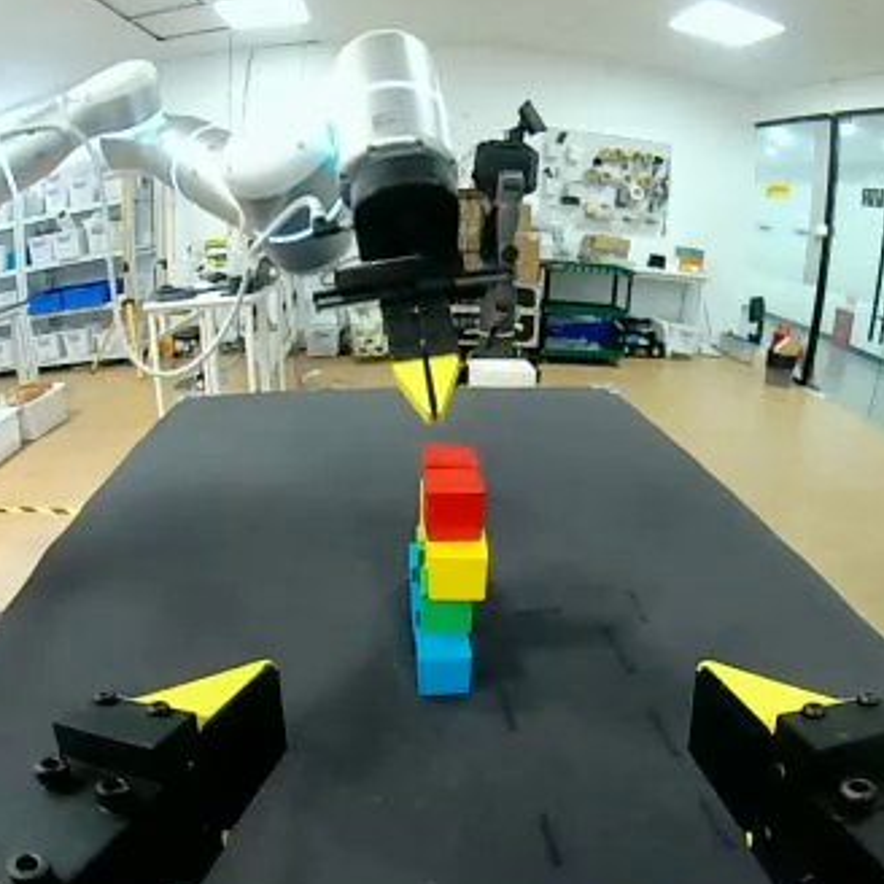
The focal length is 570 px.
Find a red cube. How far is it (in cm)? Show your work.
Pixel: (451, 489)
Opposite edges: (454, 467), (454, 540)
Size in the image = 540 - 467 = 73 px
Actual size: about 3.9 cm
Depth = focal length * actual size / size in the image = 570 * 3.9 / 73 = 30.5 cm
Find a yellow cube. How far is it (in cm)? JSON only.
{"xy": [456, 564], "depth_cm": 29.4}
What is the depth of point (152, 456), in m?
0.579
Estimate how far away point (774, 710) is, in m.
0.076
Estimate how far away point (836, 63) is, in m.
2.861
